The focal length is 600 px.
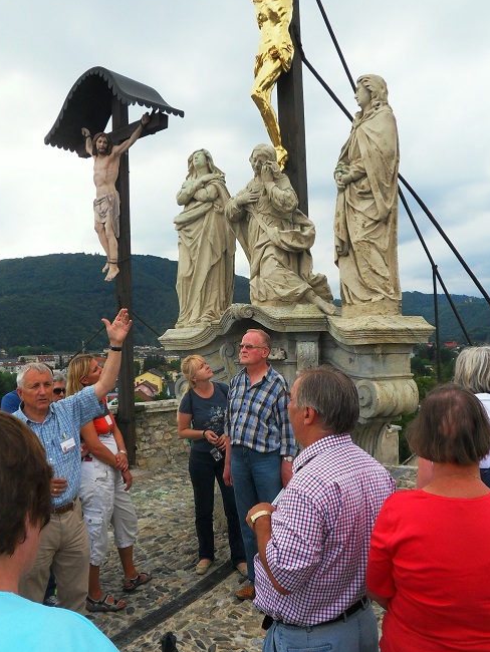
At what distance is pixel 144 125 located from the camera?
773cm

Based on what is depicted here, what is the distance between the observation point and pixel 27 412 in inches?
127

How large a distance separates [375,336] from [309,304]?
0.88 metres

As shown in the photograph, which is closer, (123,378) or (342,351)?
(342,351)

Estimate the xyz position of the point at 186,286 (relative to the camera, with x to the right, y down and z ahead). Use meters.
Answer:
(-0.68, -0.46, 6.91)

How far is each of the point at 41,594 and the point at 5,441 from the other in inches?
101

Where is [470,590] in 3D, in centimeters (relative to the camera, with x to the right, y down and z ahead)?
(60, 70, 161)

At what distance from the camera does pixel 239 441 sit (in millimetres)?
3907

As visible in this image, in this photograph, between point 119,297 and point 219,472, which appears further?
point 119,297

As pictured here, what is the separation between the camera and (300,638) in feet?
6.25

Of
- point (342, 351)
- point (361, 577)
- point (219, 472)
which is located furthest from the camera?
point (342, 351)

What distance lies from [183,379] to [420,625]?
191 inches

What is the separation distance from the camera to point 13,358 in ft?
55.9

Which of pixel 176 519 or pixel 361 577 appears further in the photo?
pixel 176 519

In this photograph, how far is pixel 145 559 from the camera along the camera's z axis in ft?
16.5

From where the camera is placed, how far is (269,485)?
153 inches

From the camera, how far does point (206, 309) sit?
22.2 feet

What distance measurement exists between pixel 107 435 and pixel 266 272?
8.21ft

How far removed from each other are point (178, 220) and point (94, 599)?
13.6 feet

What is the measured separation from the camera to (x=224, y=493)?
4.66 meters

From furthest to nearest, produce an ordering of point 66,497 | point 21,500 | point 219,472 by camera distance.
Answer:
point 219,472, point 66,497, point 21,500

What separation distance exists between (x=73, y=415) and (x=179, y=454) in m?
6.44

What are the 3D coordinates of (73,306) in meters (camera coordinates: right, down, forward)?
(-8.95, -1.03, 31.03)
